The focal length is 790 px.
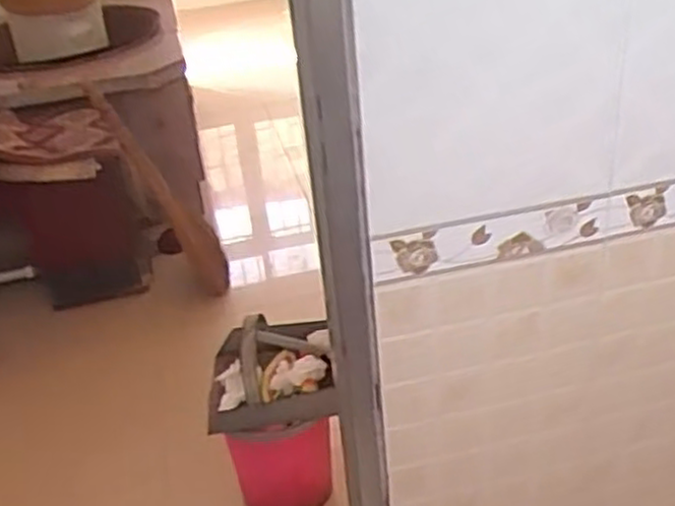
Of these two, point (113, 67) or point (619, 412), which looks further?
point (113, 67)

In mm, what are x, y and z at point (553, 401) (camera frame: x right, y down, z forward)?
(305, 210, 1104)

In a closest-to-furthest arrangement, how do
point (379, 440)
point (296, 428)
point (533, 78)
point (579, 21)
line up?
point (579, 21), point (533, 78), point (379, 440), point (296, 428)

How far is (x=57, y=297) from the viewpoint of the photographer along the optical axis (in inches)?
106.41

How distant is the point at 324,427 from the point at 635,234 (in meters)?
0.85

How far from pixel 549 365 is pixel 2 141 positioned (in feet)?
6.45

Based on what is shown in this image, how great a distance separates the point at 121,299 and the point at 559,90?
2029mm

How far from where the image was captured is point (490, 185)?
1.14 metres

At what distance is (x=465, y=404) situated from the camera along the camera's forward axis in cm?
107.0

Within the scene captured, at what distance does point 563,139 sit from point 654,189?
145 millimetres

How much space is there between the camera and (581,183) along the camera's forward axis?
1.08 metres

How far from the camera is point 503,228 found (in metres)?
0.93

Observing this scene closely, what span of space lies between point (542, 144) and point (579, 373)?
0.32 m

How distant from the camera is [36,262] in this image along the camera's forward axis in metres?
2.67

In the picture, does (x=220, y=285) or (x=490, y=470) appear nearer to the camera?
(x=490, y=470)

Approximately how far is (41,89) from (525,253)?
2172 millimetres

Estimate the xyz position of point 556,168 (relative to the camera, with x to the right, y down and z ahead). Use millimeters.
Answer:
(302, -117, 1077)

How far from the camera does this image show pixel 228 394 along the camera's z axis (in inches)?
66.63

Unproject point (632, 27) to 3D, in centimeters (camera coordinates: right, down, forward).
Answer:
(31.8, -24.3, 84.0)

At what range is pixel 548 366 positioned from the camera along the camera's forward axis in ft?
3.49

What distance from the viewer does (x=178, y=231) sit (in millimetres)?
2821

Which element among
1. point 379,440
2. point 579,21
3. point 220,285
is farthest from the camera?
point 220,285

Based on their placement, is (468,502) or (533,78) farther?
(468,502)
